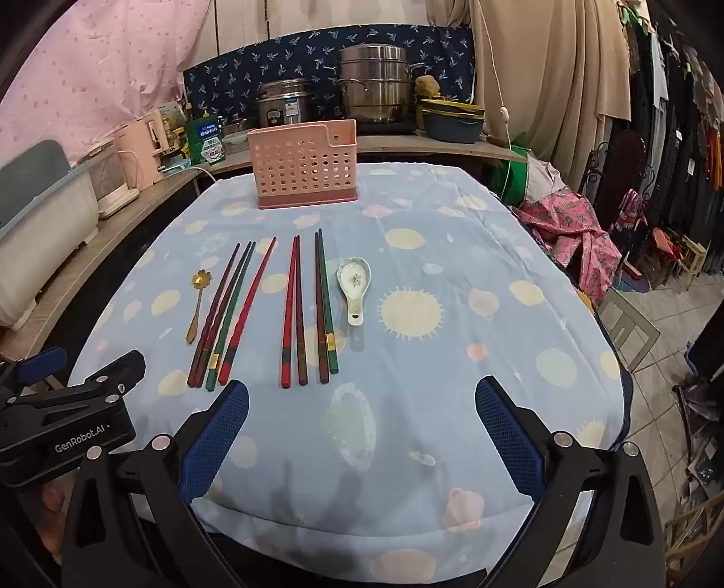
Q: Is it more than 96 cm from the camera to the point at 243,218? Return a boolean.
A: False
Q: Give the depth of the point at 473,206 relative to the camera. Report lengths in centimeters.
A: 45.8 cm from the camera.
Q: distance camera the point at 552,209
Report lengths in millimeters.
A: Maybe 799 mm.
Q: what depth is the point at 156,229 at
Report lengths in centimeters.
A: It's roughly 64.1 cm from the lens.
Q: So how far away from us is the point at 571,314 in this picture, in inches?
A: 10.3 in or so.
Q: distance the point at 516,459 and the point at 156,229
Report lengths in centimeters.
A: Around 91.6 cm.
